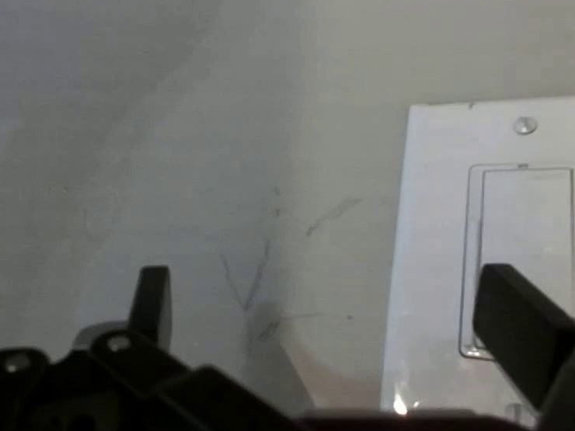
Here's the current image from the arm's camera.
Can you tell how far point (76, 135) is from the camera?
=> ~28.3 centimeters
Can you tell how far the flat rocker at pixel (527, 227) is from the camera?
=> ~19.5 centimeters
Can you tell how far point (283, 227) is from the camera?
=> ~22.7 centimeters
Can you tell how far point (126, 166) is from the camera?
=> ~26.5 centimeters
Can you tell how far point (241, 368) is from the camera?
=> ~21.1 centimeters
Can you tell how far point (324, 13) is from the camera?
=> ~25.8 centimeters
